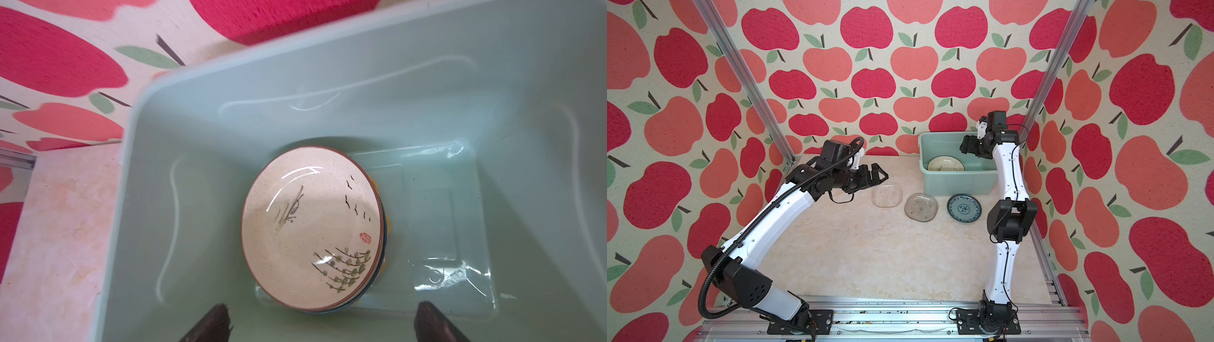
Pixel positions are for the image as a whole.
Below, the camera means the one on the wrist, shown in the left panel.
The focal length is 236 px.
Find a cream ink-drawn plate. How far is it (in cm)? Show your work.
Position in the image: (311, 227)
Edge pixels: (241, 221), (386, 238)
Size in the image = sqrt((386 - 241)^2 + (238 - 221)^2) = 146 px
Physical size: about 18.0 cm
Depth = focal length * physical size / size in the image = 236 * 18.0 / 146 = 29.1 cm
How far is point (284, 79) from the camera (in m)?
0.206
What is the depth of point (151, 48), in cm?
28.3
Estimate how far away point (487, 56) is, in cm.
17.4
